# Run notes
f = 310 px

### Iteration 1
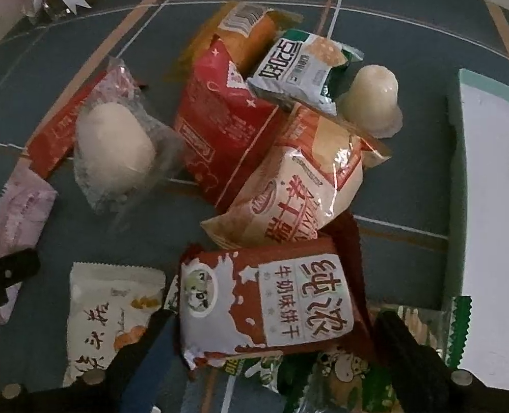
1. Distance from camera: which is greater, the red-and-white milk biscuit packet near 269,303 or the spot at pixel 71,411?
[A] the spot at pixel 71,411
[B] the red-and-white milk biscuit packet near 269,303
B

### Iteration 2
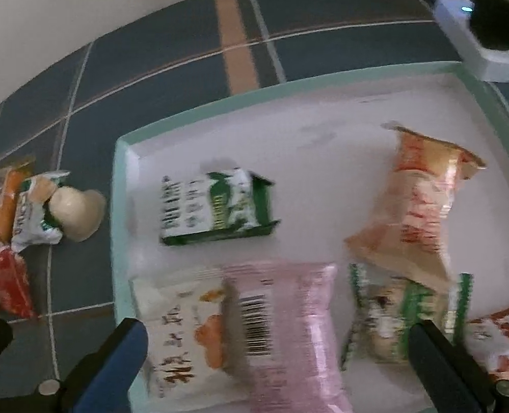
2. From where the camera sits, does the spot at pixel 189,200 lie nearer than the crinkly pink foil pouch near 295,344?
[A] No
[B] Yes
A
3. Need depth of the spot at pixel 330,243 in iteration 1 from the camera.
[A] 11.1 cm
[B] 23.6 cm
A
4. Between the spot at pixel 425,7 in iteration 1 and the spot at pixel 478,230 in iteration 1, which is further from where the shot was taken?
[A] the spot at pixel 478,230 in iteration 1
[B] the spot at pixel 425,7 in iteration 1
B
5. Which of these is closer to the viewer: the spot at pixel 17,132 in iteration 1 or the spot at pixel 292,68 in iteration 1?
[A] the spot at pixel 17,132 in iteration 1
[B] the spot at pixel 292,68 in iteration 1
B
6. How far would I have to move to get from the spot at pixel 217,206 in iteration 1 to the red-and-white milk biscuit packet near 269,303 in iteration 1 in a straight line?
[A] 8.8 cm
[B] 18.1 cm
A
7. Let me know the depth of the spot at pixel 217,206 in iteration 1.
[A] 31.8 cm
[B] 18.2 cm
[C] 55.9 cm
B
